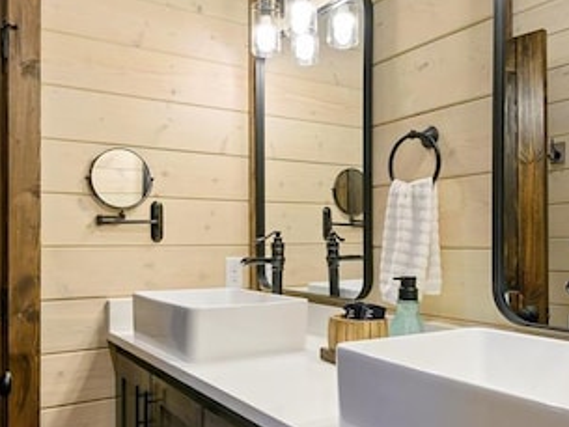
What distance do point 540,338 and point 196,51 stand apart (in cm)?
158

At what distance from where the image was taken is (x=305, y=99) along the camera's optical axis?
1.94 metres

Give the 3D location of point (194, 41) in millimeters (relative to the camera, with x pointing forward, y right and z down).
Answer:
(2126, -330, -630)

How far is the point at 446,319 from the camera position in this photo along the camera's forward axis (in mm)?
1402

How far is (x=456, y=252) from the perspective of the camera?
1.39 meters

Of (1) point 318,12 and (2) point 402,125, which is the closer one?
(2) point 402,125

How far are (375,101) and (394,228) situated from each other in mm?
397

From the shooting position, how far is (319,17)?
6.12ft

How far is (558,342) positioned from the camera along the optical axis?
3.26ft

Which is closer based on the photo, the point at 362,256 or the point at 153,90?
the point at 362,256

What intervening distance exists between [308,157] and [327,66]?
0.30 meters

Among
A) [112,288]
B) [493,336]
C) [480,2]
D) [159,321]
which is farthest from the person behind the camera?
[112,288]

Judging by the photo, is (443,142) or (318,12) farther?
(318,12)

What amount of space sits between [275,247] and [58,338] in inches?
30.3

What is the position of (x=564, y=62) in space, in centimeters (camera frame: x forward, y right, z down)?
(119, 58, -31)

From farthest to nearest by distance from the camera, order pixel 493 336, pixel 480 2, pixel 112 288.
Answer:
1. pixel 112 288
2. pixel 480 2
3. pixel 493 336

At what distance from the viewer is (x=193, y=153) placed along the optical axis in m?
2.10

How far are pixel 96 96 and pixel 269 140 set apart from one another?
620 mm

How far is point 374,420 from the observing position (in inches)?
32.2

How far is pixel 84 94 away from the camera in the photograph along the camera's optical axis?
191 centimetres

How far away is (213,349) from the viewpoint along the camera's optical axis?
56.8 inches

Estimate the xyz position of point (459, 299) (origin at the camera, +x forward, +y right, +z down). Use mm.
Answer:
(1371, 423, 208)

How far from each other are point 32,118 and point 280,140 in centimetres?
82
